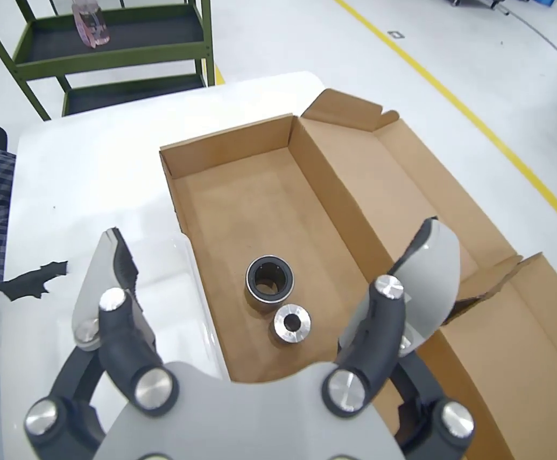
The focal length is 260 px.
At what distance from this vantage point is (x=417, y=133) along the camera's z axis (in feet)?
4.692

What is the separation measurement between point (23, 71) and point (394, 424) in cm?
122.0

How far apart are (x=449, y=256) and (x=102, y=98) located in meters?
1.447

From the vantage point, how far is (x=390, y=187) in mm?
395

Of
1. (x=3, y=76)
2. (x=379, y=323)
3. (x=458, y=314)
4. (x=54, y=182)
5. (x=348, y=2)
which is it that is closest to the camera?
(x=379, y=323)

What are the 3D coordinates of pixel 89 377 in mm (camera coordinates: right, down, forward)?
(-59, 46, 76)

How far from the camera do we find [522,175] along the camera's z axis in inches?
54.91

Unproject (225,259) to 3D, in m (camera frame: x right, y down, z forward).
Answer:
(-0.073, 0.039, 0.343)

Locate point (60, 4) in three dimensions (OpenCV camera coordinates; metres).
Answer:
(-1.212, -1.252, 1.168)

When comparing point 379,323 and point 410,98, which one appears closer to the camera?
point 379,323

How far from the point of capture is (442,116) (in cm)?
152.4

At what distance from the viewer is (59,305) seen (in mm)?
280

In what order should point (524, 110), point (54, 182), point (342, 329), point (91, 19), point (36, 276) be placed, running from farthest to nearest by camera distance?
point (524, 110)
point (91, 19)
point (54, 182)
point (342, 329)
point (36, 276)

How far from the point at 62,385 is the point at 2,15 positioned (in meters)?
2.945

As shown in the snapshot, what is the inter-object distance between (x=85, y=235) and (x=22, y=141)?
245mm

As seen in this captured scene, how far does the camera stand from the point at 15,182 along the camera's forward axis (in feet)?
1.185

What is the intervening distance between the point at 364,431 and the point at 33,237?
1.501 ft

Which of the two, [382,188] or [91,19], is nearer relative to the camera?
[382,188]

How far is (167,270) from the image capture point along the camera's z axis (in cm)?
31.3

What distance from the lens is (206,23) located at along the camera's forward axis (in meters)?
0.762

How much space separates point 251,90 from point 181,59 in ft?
1.733

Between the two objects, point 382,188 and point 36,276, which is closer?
point 36,276

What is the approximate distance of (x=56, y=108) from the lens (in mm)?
1143
